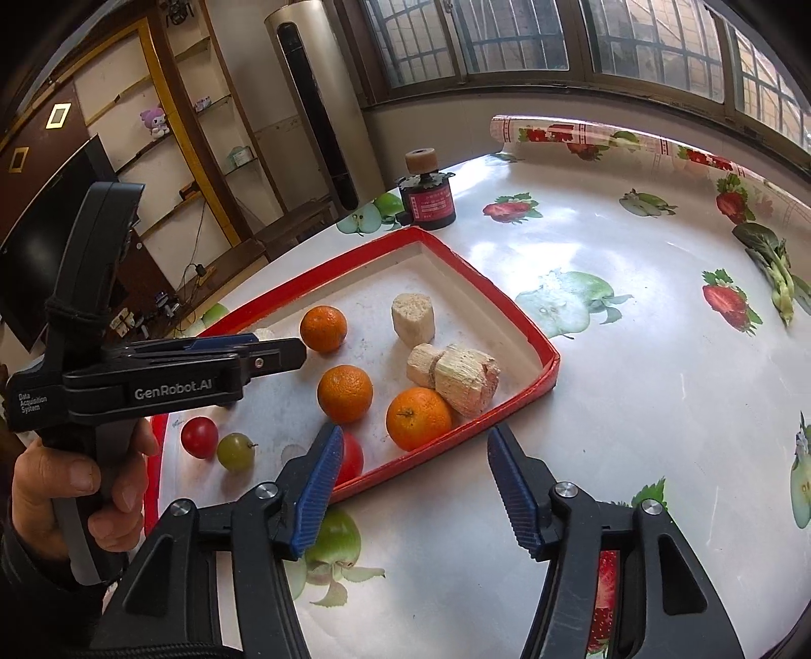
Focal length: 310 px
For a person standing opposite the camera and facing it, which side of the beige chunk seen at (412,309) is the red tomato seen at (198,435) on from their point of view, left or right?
Right

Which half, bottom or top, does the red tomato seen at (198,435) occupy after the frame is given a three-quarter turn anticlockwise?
Top

